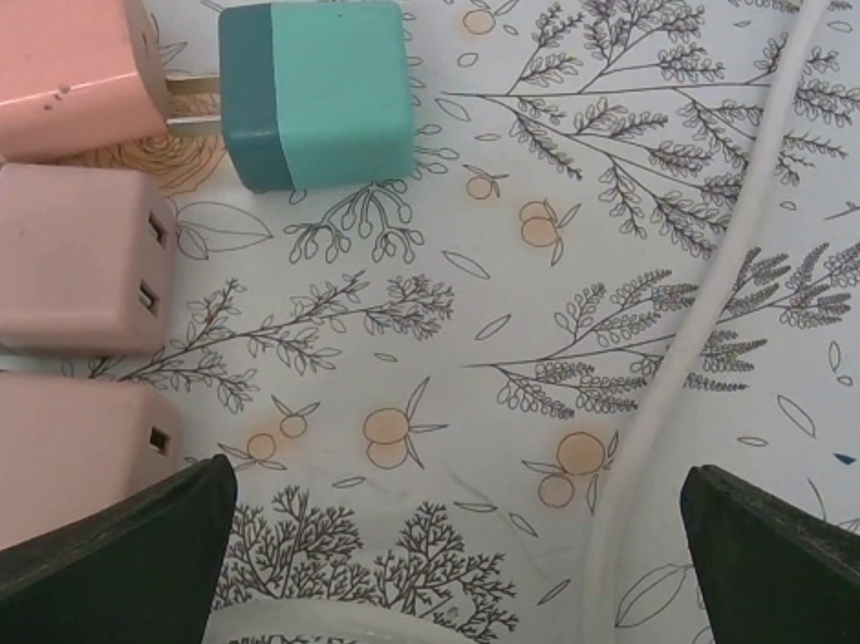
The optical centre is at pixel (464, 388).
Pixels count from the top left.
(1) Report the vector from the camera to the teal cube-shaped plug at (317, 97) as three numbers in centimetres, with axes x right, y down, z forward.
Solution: [-3.5, -6.9, 16.9]
